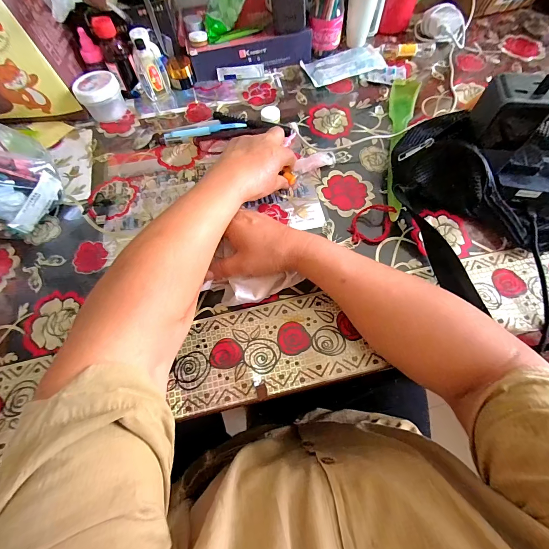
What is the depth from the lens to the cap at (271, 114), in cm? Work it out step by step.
Opposite edges: (260, 114), (280, 114)
Physical size across the view ≈ 3.3 cm
Size in pixels = 280 - 260 = 20 px
Focal length ≈ 290 px
Depth = focal length * physical size / size in pixels = 290 * 3.3 / 20 = 47.9 cm
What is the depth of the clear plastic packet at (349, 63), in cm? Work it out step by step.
Opposite edges: (306, 75), (382, 56)
Physical size across the view ≈ 14.1 cm
Size in pixels = sqrt((382 - 306)^2 + (75 - 56)^2) = 78 px
Depth = focal length * physical size / size in pixels = 290 * 14.1 / 78 = 52.4 cm
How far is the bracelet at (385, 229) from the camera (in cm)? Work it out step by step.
Opposite edges: (349, 228), (391, 228)
Physical size across the view ≈ 5.5 cm
Size in pixels = 391 - 349 = 42 px
Depth = focal length * physical size / size in pixels = 290 * 5.5 / 42 = 38.0 cm
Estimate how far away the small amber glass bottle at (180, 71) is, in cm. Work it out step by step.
Opposite edges: (176, 56), (184, 90)
Physical size across the view ≈ 6.1 cm
Size in pixels = sqrt((184 - 176)^2 + (90 - 56)^2) = 35 px
Depth = focal length * physical size / size in pixels = 290 * 6.1 / 35 = 50.5 cm
